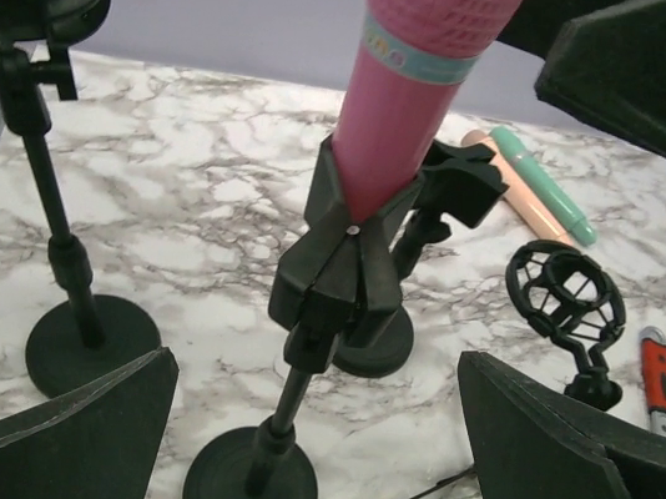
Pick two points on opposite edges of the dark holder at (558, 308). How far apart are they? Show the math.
Real size: about 13.4 cm
Opposite edges: (533, 240), (622, 394)
Size in pixels = sqrt((622 - 533)^2 + (394 - 240)^2) = 178 px
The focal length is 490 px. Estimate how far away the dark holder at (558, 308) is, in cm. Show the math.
Depth = focal length * real size / size in pixels = 490 * 13.4 / 178 = 36.9 cm
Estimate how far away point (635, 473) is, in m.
0.06
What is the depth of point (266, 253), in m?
0.55
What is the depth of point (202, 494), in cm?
38.0
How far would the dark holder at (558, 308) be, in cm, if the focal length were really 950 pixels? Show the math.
Depth = focal length * real size / size in pixels = 950 * 13.4 / 178 = 71.5 cm
